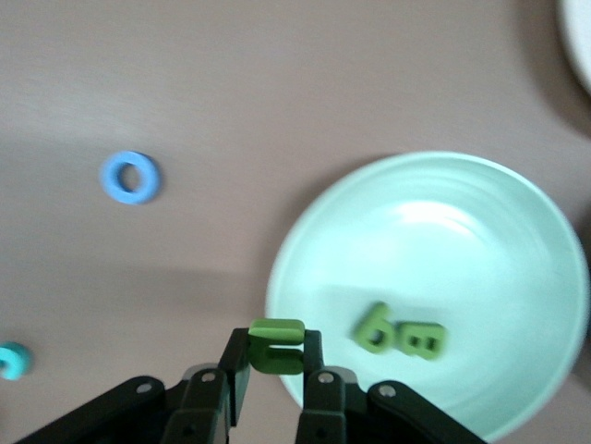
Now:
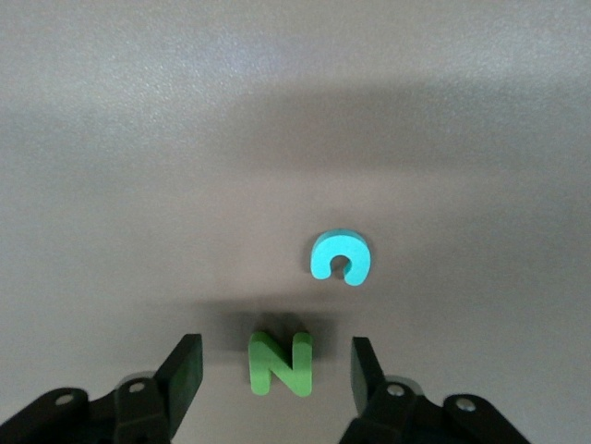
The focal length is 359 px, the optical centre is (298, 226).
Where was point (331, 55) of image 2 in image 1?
[7, 244]
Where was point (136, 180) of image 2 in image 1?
out of view
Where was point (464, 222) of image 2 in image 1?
[90, 347]
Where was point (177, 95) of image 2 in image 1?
out of view
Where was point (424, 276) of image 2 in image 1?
[66, 377]
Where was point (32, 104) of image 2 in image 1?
out of view
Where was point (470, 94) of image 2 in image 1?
[87, 276]
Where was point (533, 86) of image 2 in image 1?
[122, 277]
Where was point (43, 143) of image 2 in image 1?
out of view
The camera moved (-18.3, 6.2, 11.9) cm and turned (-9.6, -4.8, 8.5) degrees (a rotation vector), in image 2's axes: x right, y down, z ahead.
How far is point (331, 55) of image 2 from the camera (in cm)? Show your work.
In image 1: (7, 244)
Lens distortion: small
With the camera's turn undone = (7, 244) rotated by (9.6, 4.8, -8.5) degrees = (56, 223)
Parallax in x = 56 - 331 = -275 px
Pixels from centre = 56 - 298 = -242 px
Depth = (focal length * move right - pixels from centre * move ahead) / parallax = (359 * (-18.3) - (-242) * 11.9) / (-275) = (-6569.7 - (-2879.8)) / (-275) = -3689.9 / (-275) = 13.4 cm
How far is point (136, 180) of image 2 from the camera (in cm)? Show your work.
In image 1: out of view, so can't triangulate
Depth by eye ≈ 14.8 cm
